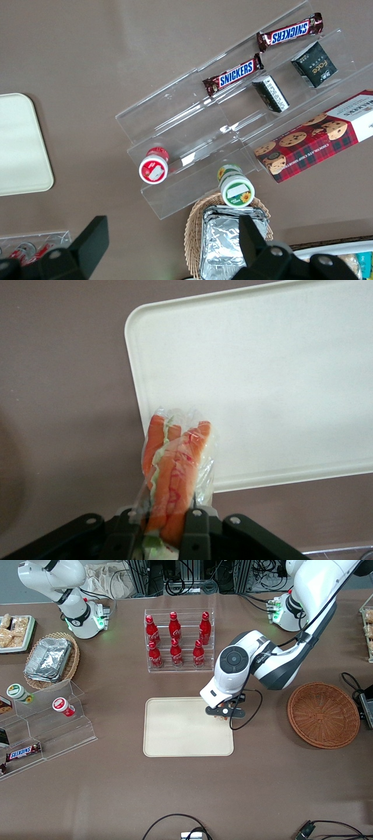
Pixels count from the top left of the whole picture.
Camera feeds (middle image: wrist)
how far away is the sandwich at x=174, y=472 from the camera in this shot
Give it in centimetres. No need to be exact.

14

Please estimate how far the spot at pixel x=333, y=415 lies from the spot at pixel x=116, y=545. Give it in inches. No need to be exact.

13

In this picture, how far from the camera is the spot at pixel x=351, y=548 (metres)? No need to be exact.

0.36

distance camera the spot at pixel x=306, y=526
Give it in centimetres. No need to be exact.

36

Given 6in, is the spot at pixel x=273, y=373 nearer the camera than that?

no

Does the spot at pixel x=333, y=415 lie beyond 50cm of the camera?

no

